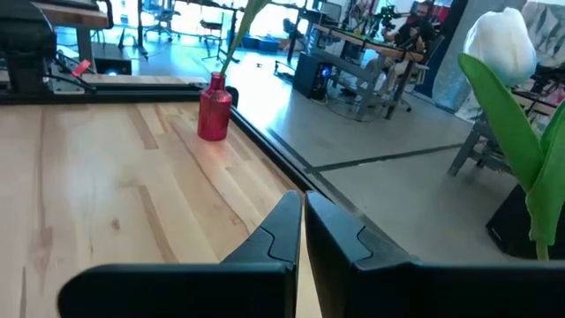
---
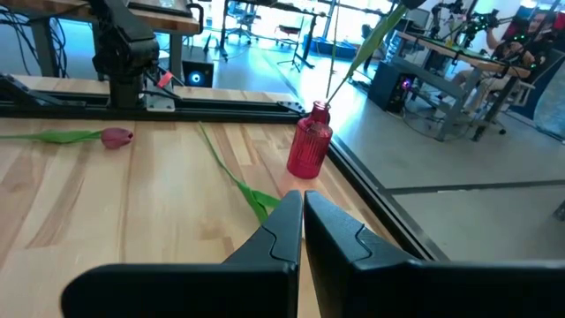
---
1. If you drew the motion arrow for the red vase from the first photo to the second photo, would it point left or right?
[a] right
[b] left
[a] right
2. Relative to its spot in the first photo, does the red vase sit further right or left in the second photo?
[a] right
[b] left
[a] right
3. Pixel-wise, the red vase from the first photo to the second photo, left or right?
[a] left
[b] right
[b] right
